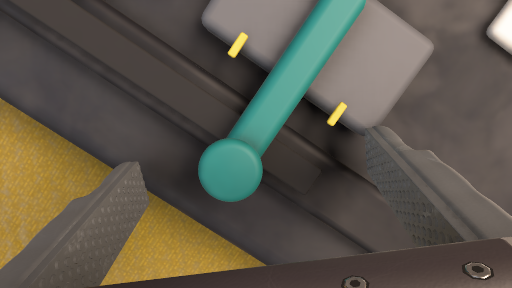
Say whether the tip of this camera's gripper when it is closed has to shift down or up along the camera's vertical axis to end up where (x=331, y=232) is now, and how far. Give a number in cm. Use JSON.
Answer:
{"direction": "down", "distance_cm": 3.8}

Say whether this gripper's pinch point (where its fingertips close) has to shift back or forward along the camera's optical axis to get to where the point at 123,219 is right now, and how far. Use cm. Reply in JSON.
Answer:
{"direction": "back", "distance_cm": 2.6}

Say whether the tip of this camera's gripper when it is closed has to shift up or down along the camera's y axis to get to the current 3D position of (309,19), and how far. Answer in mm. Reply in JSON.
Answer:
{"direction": "up", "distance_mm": 65}

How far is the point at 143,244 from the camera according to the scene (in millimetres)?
255

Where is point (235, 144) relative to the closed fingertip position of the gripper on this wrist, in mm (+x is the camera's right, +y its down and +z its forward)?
(-7, -11, -28)

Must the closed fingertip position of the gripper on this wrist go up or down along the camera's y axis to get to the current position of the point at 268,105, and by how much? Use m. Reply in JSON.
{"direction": "up", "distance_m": 0.028}

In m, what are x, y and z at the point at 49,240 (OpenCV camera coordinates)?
(-0.066, 0.031, 0.120)

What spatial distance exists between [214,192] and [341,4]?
9.6cm

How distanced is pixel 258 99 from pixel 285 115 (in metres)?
0.014

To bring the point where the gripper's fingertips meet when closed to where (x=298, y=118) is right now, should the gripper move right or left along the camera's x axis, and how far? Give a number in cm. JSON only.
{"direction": "right", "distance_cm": 2.4}

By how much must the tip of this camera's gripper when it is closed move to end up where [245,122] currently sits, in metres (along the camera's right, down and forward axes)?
(-0.003, -0.021, -0.021)

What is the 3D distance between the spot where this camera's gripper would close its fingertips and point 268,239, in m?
0.048

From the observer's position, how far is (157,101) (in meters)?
0.183

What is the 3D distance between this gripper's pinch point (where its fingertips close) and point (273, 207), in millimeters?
32

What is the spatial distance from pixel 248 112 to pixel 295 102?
0.021m

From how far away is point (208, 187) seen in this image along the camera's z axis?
160 millimetres

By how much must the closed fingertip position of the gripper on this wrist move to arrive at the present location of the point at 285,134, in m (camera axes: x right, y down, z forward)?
(0.016, -0.016, 0.002)

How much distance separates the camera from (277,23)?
17.0cm

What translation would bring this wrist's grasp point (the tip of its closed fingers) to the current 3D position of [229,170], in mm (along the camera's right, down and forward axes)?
(-10, 0, -26)

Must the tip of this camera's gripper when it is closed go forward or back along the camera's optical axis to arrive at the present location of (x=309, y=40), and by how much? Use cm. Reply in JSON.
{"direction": "back", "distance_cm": 2.6}
